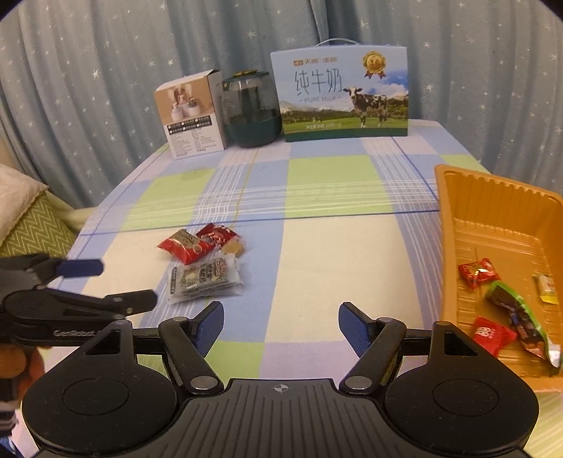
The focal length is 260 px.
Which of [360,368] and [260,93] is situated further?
[260,93]

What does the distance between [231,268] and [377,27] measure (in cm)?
67.7

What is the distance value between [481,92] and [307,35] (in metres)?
0.533

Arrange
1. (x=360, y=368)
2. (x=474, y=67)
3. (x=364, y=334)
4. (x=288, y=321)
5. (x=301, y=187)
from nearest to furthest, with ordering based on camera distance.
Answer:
(x=360, y=368), (x=364, y=334), (x=288, y=321), (x=301, y=187), (x=474, y=67)

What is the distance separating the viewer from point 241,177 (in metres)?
0.450

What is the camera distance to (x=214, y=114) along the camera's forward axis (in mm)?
508

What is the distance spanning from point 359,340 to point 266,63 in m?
0.778

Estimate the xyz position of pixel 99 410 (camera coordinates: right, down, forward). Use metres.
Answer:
(-0.040, 0.037, 0.039)

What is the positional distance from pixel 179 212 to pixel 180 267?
15.1 cm

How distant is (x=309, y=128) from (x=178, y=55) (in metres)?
0.475

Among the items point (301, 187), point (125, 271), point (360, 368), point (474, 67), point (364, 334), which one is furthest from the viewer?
point (474, 67)

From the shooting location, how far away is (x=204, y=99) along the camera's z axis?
0.484 m

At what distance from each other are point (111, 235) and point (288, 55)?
18.39 inches

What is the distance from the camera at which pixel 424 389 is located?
0.050m

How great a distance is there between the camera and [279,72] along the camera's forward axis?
43.7cm

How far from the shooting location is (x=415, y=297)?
0.232 metres

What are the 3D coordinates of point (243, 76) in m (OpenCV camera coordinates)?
(-0.075, -0.333, 0.448)

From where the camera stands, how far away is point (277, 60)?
1.381 feet

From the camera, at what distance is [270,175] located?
0.437m

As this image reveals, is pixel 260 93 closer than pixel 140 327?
No

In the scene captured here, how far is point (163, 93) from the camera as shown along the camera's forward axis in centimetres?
47.0

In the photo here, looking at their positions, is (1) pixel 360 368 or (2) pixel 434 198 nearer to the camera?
(1) pixel 360 368

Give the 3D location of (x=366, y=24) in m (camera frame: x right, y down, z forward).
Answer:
(0.208, -0.539, 0.453)
